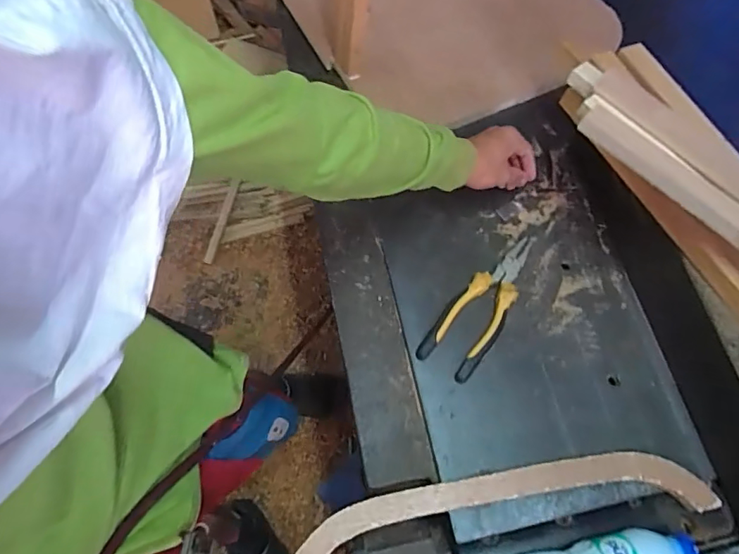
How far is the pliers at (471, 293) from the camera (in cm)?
61.1
